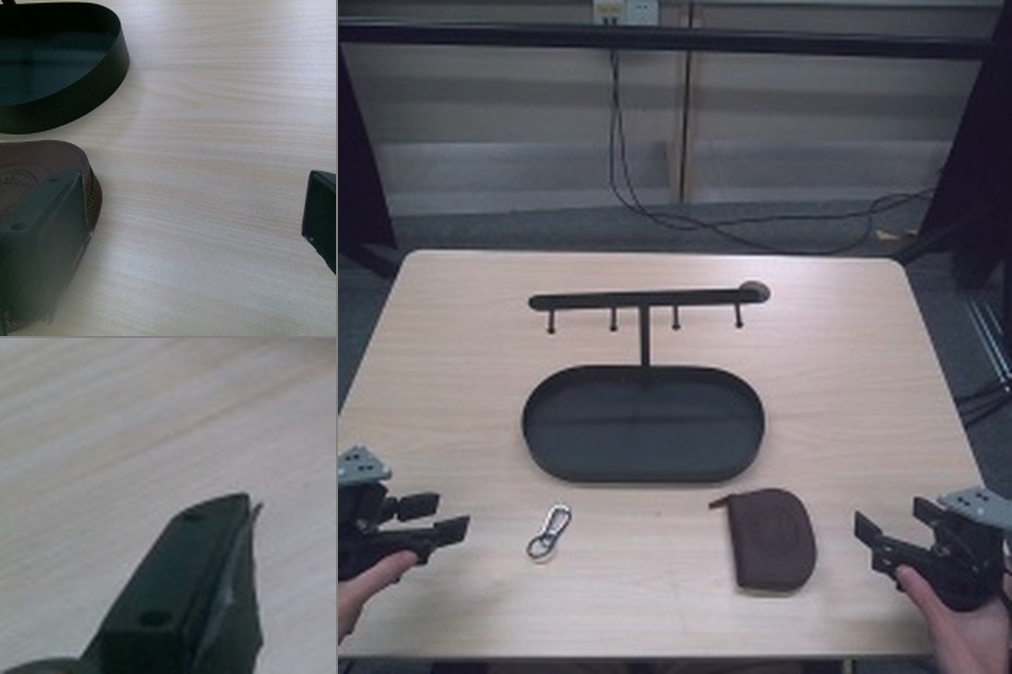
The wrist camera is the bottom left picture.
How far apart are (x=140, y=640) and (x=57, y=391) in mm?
146

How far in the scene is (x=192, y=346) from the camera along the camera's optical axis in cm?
22.1

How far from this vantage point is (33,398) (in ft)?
0.693

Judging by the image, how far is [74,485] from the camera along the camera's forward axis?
0.653 ft

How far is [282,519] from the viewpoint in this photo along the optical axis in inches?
7.67

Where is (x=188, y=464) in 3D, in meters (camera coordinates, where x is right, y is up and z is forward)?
(0.006, 0.011, 0.202)

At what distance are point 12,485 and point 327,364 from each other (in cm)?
9.4

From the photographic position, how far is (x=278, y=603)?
18.4 centimetres

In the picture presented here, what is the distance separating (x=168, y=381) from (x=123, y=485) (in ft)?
0.116

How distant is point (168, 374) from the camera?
0.709 feet

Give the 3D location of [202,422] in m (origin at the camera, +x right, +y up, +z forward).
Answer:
(0.010, 0.023, 0.209)

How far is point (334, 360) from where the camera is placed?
22.0cm

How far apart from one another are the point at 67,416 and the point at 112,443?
14 mm

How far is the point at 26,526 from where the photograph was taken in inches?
7.61

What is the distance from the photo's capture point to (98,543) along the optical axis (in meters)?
0.191

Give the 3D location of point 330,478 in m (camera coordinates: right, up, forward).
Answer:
(0.044, 0.008, 0.201)
